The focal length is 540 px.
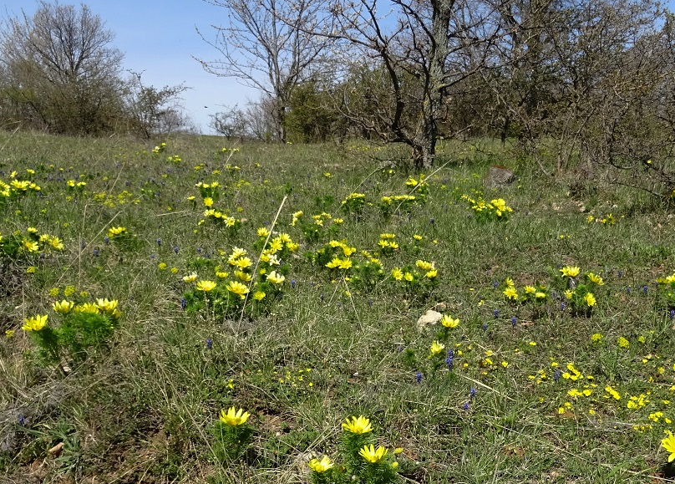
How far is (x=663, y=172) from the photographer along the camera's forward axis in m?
5.87

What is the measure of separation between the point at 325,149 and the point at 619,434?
32.5 feet

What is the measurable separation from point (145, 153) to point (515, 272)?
289 inches

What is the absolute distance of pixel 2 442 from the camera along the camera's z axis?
2.57m

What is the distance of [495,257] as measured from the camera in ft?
14.9

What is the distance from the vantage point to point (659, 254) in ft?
14.6

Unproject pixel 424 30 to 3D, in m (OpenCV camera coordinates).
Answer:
(1.25, -2.97, 7.91)

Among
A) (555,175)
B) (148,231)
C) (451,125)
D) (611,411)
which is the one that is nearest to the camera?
(611,411)

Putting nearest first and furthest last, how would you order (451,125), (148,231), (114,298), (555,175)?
(114,298) < (148,231) < (555,175) < (451,125)

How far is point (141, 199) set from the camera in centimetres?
623

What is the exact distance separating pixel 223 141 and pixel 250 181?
695 centimetres

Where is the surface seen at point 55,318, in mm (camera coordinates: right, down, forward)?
(-1749, 487, 3464)

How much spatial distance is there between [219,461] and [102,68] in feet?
63.8

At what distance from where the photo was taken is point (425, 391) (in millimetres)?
2674

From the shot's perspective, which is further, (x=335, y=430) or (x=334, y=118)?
(x=334, y=118)

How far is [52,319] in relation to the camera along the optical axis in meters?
3.43

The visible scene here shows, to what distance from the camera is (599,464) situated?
2261mm

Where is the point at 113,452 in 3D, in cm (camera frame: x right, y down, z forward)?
(-103, 98, 251)

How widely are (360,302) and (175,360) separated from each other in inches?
52.2

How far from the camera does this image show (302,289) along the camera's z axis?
3.87 metres

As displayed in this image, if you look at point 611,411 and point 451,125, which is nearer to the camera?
point 611,411

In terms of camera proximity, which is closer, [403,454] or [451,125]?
[403,454]

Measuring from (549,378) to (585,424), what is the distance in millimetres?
383
